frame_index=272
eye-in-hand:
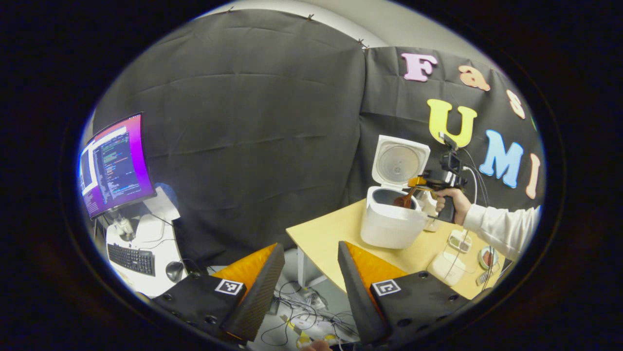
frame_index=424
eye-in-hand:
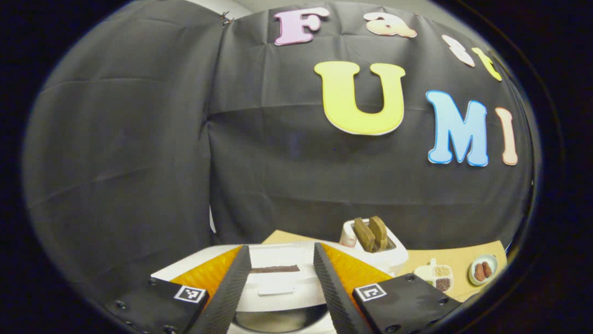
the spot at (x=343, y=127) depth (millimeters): 503
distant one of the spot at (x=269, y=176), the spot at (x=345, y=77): spot at (x=269, y=176)
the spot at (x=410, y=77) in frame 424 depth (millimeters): 388
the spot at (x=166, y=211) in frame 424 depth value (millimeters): 533
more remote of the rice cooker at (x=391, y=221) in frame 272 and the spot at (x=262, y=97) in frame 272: spot at (x=262, y=97) in frame 272
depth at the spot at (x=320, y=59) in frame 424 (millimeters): 491
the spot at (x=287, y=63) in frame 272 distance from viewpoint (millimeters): 677
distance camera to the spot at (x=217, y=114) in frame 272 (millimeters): 599
